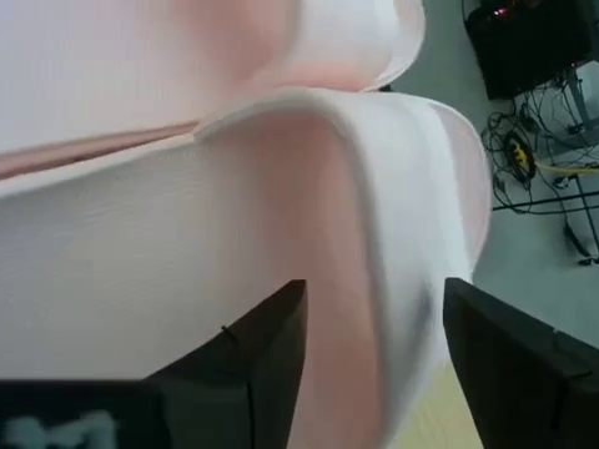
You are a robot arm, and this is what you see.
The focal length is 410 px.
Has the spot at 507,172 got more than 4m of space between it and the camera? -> nope
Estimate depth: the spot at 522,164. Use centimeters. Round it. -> Roughly 203cm.
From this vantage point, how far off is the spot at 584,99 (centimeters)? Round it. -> I'd estimate 208cm.
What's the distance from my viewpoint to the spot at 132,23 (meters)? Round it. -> Somewhere near 0.10m.
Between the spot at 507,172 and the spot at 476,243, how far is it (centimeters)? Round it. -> Estimated: 207cm.
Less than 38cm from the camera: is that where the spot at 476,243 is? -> yep
